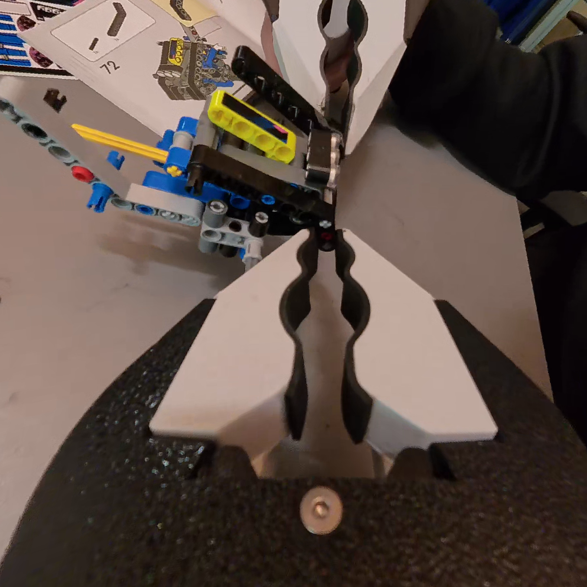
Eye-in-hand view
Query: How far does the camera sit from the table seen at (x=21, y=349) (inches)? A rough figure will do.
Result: Around 5 inches
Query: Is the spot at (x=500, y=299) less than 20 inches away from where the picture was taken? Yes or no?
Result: Yes
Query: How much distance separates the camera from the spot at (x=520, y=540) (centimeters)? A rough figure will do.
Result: Around 5 centimeters
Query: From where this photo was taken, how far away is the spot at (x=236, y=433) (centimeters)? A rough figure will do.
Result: Around 7 centimeters
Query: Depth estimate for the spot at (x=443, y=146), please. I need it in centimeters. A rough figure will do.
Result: Around 33 centimeters
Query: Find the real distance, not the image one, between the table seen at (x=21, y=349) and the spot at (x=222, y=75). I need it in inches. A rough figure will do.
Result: Around 8 inches
